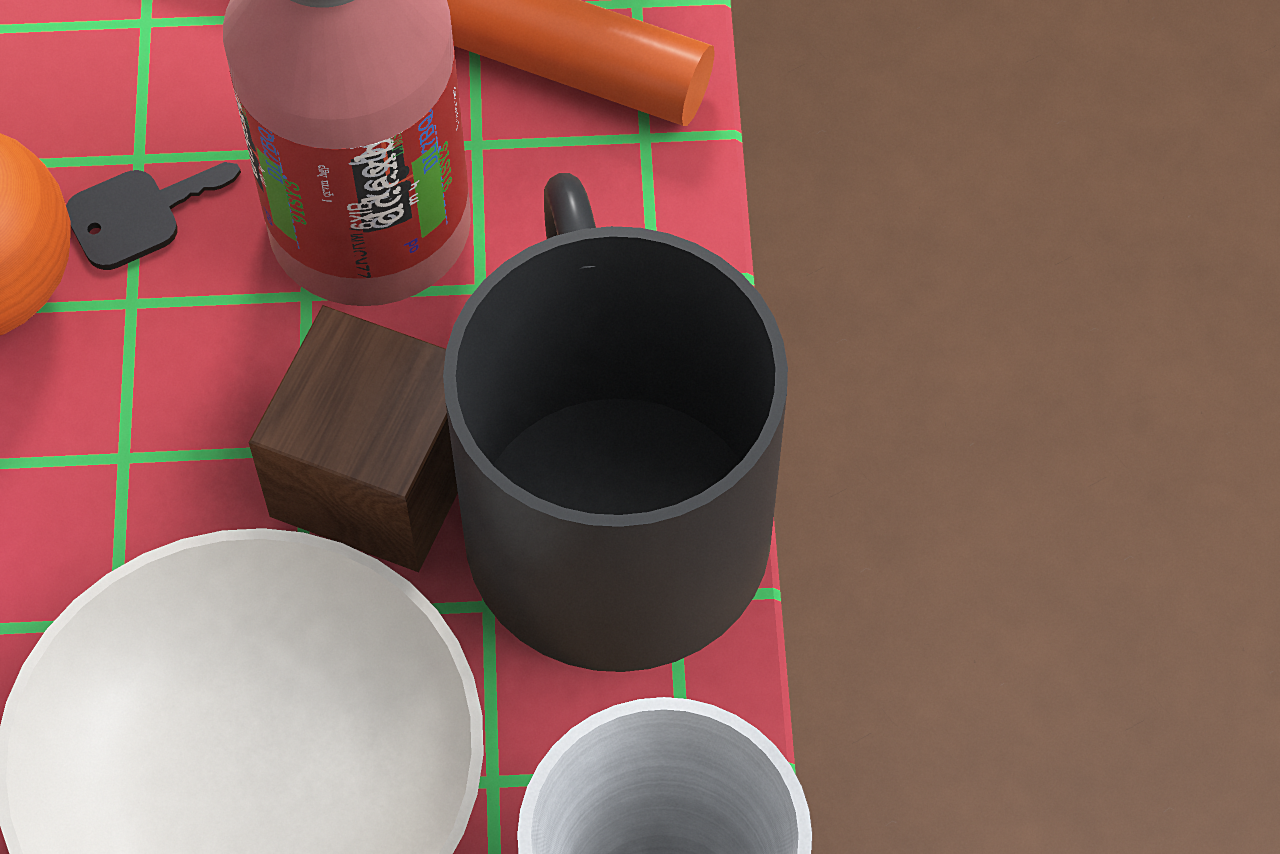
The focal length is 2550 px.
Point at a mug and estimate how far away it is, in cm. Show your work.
Pixel: (615, 427)
Edges: (584, 667), (631, 227)
Span in the image = √((631 − 584)² + (667 − 227)²) = 443 px
Real span ≈ 11.7 cm
Distance from the camera = focal length × real span / span in the image = 2550 × 11.7 / 443 = 67.3 cm
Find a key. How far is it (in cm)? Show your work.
Pixel: (135, 213)
Edges: (77, 239), (238, 168)
Span in the image = √((238 − 77)² + (239 − 168)²) = 176 px
Real span ≈ 5.0 cm
Distance from the camera = focal length × real span / span in the image = 2550 × 5.0 / 176 = 72.4 cm
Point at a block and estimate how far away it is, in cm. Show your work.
Pixel: (360, 440)
Edges: (327, 537), (402, 334)
Span in the image = √((402 − 327)² + (537 − 334)²) = 216 px
Real span ≈ 6.0 cm
Distance from the camera = focal length × real span / span in the image = 2550 × 6.0 / 216 = 70.8 cm
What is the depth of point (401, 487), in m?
0.645
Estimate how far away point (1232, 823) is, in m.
1.635
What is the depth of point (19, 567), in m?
0.683
